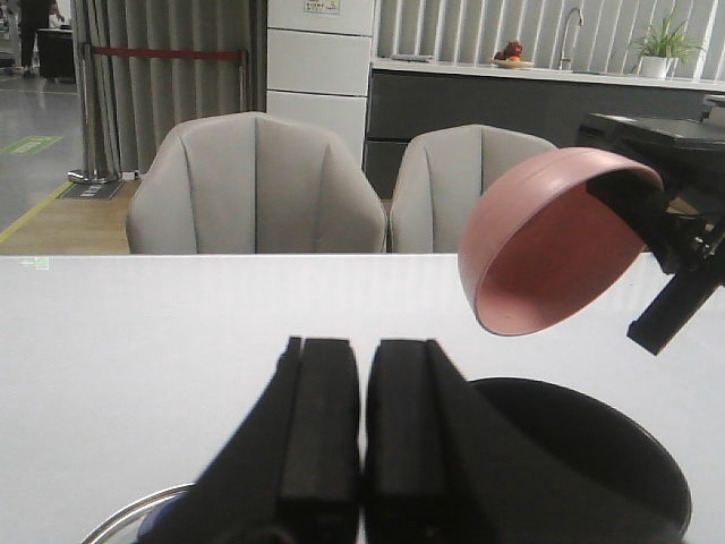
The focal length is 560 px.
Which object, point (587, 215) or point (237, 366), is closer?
point (587, 215)

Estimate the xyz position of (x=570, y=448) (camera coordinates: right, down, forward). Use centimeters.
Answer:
(16.1, 15.4, 43.7)

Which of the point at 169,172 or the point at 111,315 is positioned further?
the point at 169,172

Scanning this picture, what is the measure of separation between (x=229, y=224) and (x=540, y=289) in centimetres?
83.9

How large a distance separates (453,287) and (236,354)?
0.350 metres

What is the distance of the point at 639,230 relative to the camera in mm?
332

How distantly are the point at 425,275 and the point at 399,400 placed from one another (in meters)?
0.766

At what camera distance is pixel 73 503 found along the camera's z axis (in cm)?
41.6

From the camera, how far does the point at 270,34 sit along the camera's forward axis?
2978 mm

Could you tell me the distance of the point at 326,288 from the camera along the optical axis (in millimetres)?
789

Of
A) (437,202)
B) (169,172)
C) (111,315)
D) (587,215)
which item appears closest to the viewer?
(587,215)

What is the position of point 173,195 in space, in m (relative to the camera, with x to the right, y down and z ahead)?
(-0.349, -0.099, 1.036)

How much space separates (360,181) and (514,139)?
39.4 cm

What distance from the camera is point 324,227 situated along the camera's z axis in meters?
1.138

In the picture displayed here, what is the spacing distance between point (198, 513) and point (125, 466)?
1.474ft

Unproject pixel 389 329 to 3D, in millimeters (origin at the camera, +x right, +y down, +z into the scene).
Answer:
(33, 100, 696)

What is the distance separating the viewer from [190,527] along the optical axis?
0.206 ft

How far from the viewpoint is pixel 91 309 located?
684mm

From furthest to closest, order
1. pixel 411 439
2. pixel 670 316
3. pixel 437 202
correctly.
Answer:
pixel 437 202, pixel 670 316, pixel 411 439

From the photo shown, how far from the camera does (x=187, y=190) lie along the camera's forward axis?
3.493 feet

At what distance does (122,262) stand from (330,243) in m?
0.431

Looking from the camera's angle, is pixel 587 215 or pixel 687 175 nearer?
pixel 687 175

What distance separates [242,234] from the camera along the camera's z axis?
3.754 ft
